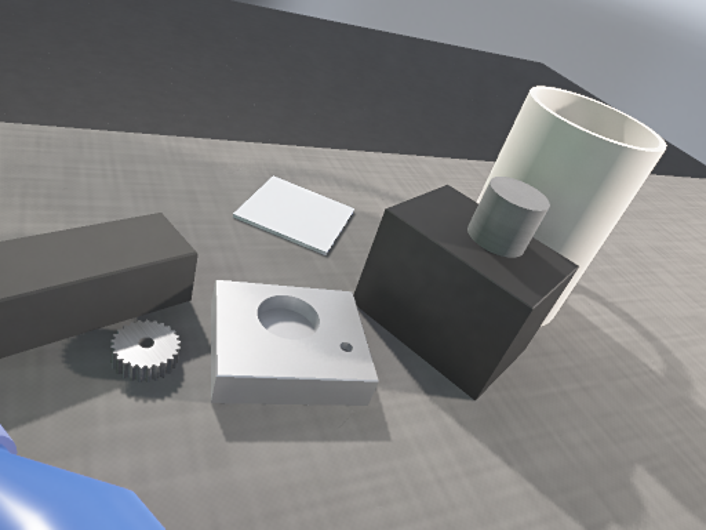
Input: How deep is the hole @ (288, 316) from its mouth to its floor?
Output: 0.8 centimetres
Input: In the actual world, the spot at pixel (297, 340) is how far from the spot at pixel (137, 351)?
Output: 6.0 centimetres
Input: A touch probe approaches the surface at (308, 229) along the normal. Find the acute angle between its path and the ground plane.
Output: 90°
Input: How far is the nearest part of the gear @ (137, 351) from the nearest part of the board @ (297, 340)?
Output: 1.2 centimetres
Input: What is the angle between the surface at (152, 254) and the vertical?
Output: 89°
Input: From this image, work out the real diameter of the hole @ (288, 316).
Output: 2.7 centimetres
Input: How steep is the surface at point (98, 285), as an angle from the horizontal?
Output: 89°
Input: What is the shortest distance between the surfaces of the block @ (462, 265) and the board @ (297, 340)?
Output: 1.1 centimetres
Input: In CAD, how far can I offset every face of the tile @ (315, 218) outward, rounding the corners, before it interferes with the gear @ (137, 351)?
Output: 9.8 centimetres
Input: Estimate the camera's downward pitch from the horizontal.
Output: 35°
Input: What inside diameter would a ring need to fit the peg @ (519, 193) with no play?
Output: 2.7 centimetres
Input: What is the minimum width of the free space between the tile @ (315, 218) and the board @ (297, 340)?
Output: 4.7 centimetres
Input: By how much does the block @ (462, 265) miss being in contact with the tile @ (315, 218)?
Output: 3.3 centimetres
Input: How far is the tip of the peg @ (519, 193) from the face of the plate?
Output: 2.4 centimetres
